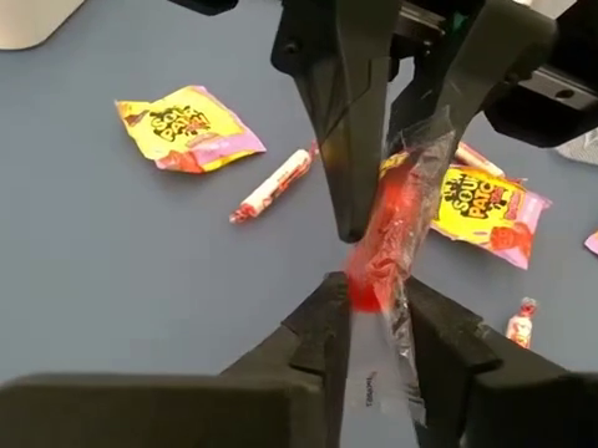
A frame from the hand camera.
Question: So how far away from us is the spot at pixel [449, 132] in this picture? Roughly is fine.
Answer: 11 centimetres

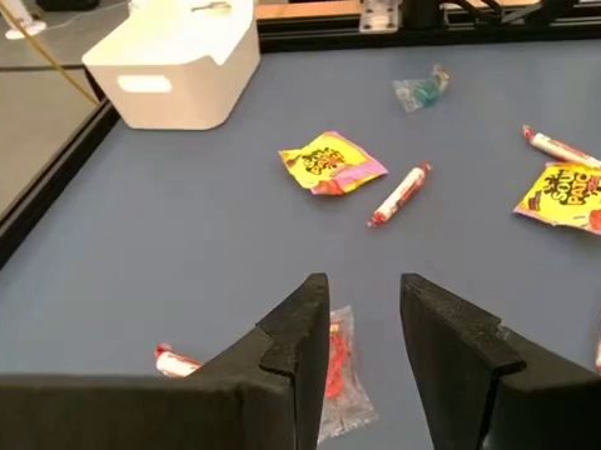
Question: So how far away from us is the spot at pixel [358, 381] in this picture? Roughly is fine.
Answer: 24 centimetres

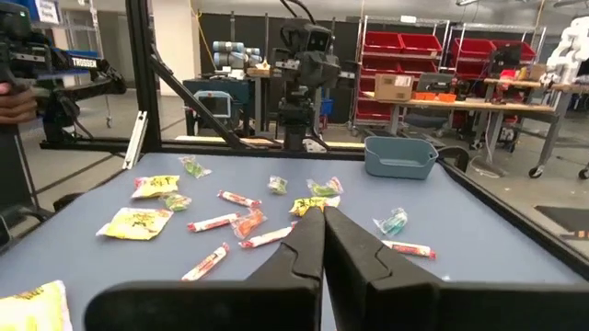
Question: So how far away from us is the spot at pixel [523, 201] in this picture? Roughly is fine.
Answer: 262 centimetres

